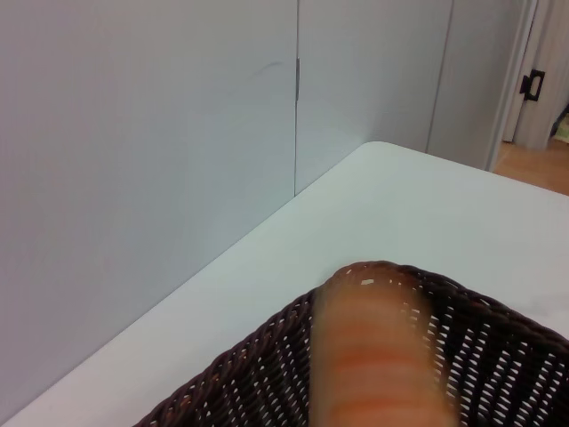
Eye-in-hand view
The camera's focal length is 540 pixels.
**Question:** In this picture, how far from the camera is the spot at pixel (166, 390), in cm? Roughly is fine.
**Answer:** ~41 cm.

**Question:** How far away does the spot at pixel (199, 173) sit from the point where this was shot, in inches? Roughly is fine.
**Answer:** ~19 in.

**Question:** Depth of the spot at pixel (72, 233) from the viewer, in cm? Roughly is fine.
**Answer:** ~38 cm.

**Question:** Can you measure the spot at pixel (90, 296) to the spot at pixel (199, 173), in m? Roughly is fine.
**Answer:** ~0.14 m.

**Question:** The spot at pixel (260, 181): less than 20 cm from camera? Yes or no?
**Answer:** No.

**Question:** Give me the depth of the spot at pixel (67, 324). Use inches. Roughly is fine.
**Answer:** ~16 in.

